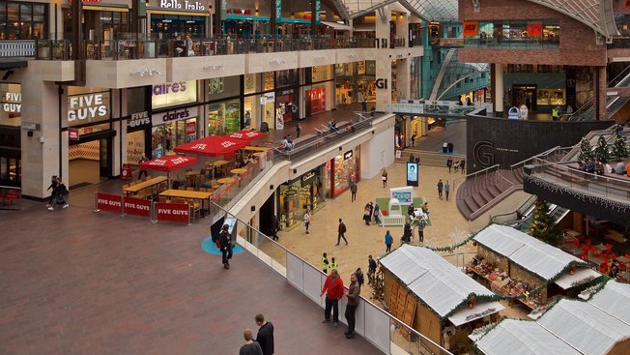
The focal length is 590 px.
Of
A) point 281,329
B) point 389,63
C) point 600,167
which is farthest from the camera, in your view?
point 389,63

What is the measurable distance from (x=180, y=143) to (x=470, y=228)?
67.6 ft

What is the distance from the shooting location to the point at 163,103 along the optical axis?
1550 inches

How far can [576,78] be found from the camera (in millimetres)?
54588

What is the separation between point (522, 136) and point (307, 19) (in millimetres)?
28328

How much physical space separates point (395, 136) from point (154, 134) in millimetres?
27014

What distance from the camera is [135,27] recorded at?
32.1 metres

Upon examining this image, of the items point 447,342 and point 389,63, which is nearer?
point 447,342

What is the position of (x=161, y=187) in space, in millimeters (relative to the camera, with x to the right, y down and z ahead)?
(-7224, 428, 29095)

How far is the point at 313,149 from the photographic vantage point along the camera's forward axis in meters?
37.9

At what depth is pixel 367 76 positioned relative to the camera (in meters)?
74.5

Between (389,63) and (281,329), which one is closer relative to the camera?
(281,329)

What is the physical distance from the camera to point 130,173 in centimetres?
3265

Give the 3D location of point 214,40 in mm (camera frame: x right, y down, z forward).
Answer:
(-6069, -8449, 36624)

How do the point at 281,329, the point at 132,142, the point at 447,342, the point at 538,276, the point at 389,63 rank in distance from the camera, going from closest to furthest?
the point at 281,329 → the point at 447,342 → the point at 538,276 → the point at 132,142 → the point at 389,63

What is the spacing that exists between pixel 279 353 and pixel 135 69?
802 inches

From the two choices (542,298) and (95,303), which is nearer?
(95,303)

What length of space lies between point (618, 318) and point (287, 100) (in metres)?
43.7

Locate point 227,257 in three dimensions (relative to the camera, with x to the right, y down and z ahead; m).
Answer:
(-2.70, 2.51, 19.08)

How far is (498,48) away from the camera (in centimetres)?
5136

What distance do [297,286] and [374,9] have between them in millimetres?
53184

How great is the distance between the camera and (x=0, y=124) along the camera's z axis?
30143 mm

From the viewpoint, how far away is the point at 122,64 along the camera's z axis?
28.8 metres
